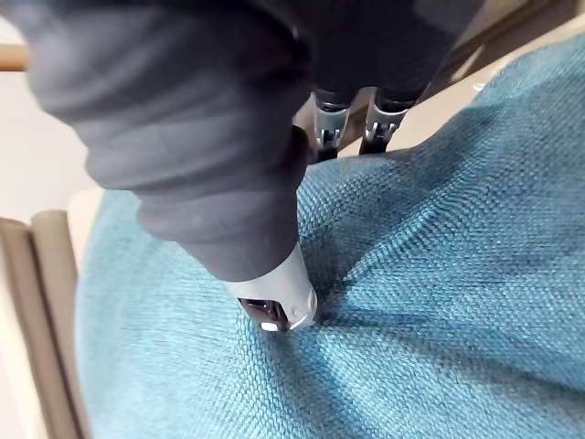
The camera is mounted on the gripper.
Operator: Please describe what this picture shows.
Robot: A robotic gripper with dark grey, sleeve-like coverings and metallic tips is pressed against a piece of blue woven fabric.
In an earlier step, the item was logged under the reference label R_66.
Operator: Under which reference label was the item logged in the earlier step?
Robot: R_66
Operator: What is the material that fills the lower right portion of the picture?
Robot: Blue woven fabric
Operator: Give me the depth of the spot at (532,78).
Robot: 8.9 cm
